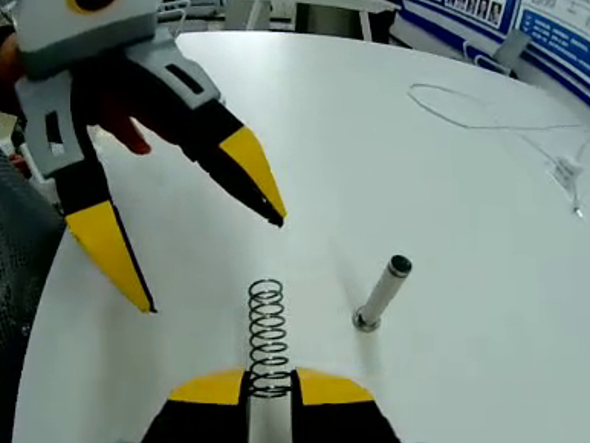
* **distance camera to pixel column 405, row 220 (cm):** 25.2
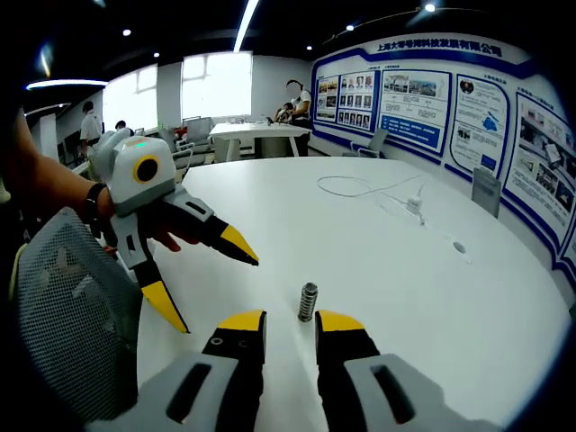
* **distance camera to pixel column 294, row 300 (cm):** 21.8
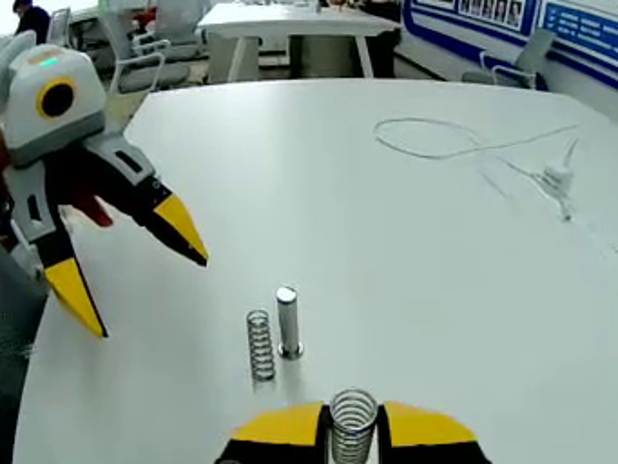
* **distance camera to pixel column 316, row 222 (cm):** 37.9
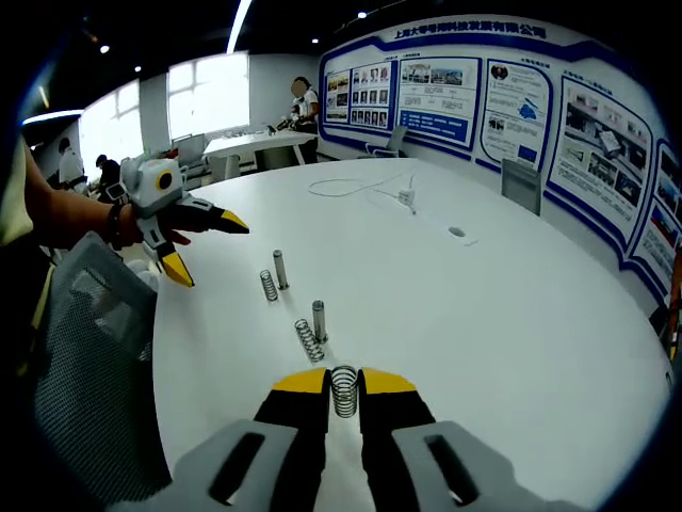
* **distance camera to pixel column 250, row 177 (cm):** 74.5
